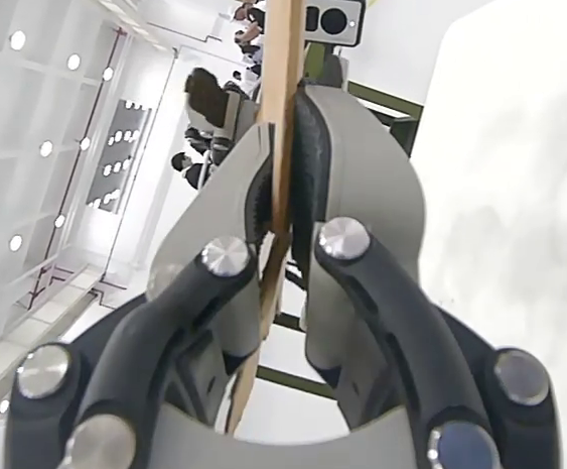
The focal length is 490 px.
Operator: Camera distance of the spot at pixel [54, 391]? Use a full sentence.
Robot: The range from the camera to the spot at pixel [54, 391] is 7.4 cm.
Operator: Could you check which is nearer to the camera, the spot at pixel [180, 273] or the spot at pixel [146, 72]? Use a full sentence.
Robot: In the depth comparison of the spot at pixel [180, 273] and the spot at pixel [146, 72], the closer one is the spot at pixel [180, 273].
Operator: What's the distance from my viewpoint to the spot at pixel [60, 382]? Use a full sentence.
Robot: The distance from the camera to the spot at pixel [60, 382] is 7.4 cm.
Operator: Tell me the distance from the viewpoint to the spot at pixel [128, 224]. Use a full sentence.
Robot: The image puts the spot at pixel [128, 224] at a depth of 679.7 cm.
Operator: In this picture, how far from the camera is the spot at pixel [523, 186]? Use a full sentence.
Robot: Looking through the camera, the spot at pixel [523, 186] is about 40.6 cm away.
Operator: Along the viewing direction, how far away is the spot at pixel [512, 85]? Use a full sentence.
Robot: The camera's distance to the spot at pixel [512, 85] comes out to 44.8 cm.
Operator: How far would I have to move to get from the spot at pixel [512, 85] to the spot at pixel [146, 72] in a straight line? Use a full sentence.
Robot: From the spot at pixel [512, 85] to the spot at pixel [146, 72] it is 662.1 cm.
